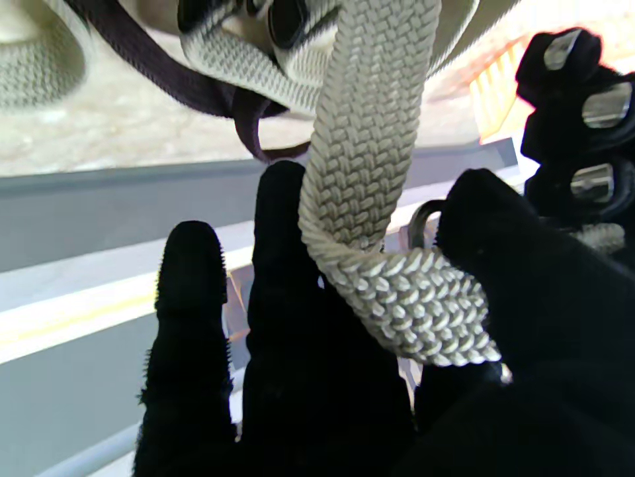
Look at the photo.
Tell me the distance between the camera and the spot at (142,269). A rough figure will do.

37 cm.

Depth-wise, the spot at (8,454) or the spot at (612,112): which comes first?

The spot at (612,112).

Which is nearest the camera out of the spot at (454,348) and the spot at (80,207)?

The spot at (454,348).

